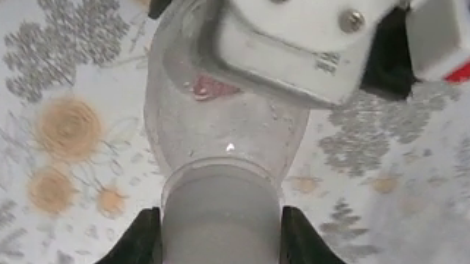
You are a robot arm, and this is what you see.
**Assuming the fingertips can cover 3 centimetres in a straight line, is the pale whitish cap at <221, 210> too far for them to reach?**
No.

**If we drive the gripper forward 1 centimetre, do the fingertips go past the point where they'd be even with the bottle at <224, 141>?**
No.

